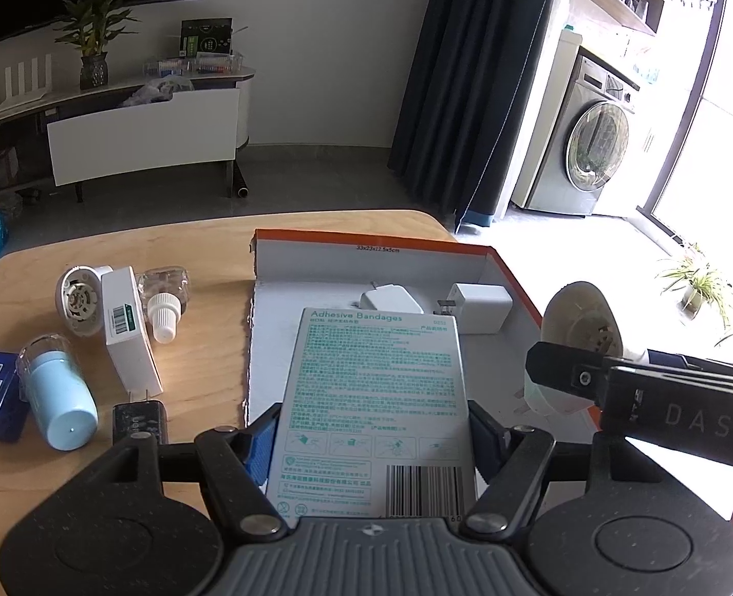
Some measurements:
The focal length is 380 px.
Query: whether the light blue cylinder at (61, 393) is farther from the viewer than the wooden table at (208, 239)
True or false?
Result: False
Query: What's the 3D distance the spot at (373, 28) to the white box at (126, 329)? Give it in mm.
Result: 1584 millimeters
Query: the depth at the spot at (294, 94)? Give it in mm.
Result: 1401 millimeters
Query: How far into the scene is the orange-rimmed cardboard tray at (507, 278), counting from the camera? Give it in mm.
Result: 332 millimeters
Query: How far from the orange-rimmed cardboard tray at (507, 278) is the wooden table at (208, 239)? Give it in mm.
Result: 300 millimeters
